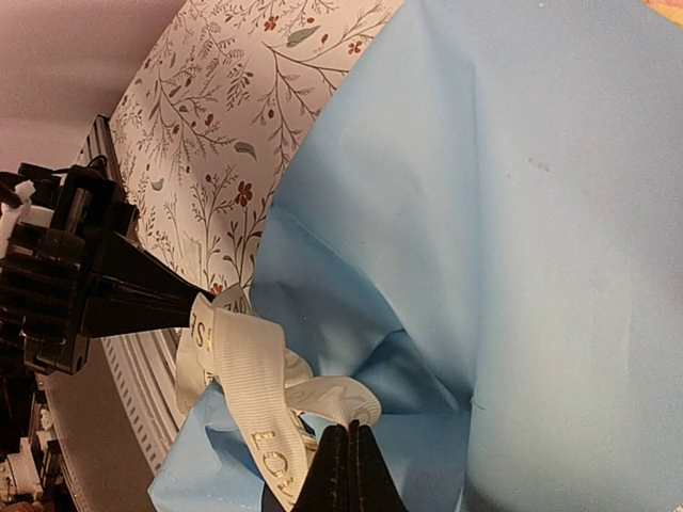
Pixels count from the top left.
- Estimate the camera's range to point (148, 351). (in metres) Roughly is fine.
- about 0.31 meters
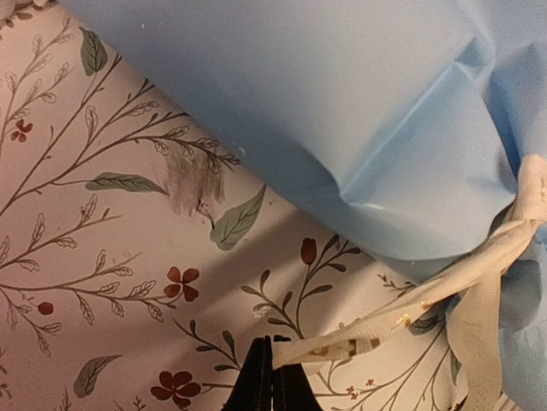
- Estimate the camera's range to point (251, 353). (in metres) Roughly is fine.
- about 0.08 meters
